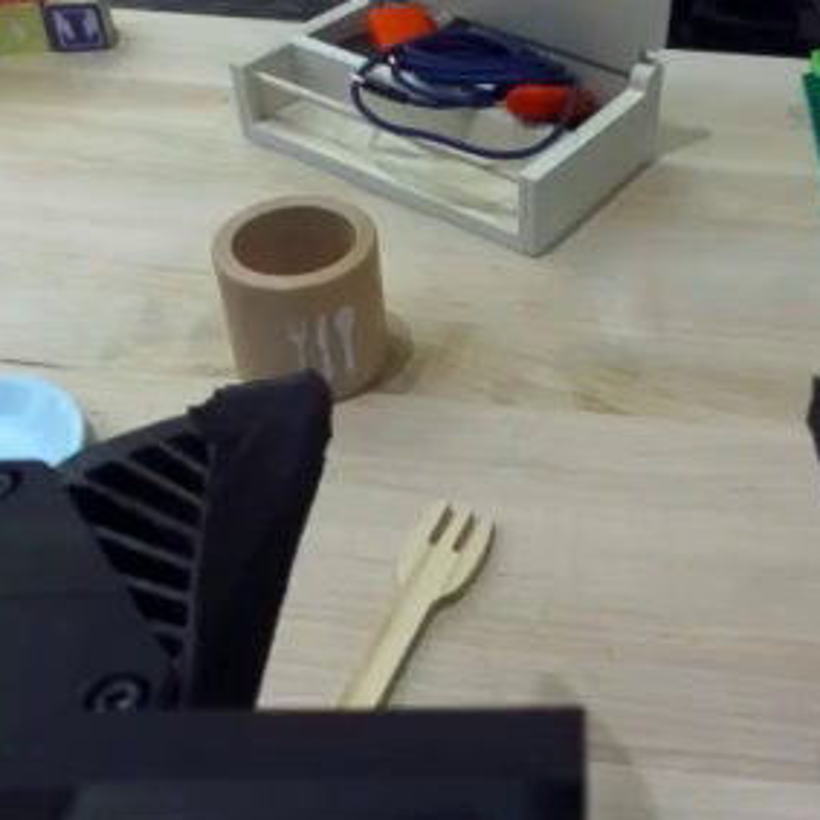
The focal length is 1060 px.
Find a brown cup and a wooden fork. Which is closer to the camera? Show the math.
Brown cup: pixel (299, 247), depth ≈ 41.2 cm
Wooden fork: pixel (447, 546), depth ≈ 35.0 cm
Comparison: 35.0 < 41.2
Answer: wooden fork
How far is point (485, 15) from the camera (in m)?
0.55
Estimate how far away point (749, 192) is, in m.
0.53
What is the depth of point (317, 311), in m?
0.38
